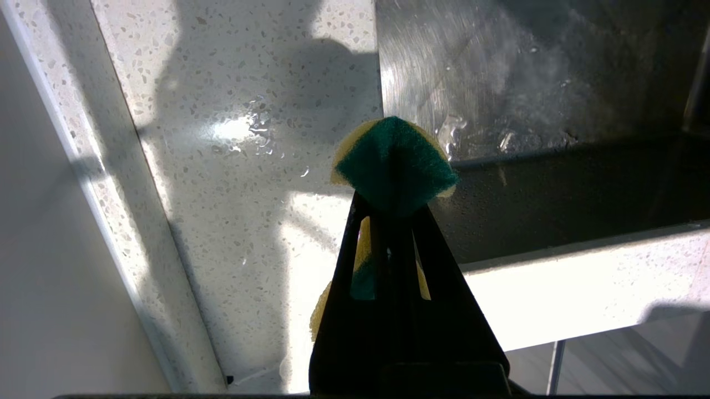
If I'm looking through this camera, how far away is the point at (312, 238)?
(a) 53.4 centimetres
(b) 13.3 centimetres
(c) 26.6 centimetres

(c)

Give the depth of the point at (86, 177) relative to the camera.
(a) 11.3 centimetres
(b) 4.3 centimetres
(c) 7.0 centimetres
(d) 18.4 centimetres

(d)

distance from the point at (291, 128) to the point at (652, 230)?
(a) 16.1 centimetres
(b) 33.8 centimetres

(b)

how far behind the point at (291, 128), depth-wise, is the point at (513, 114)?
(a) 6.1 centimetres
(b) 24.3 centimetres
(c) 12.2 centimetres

(b)

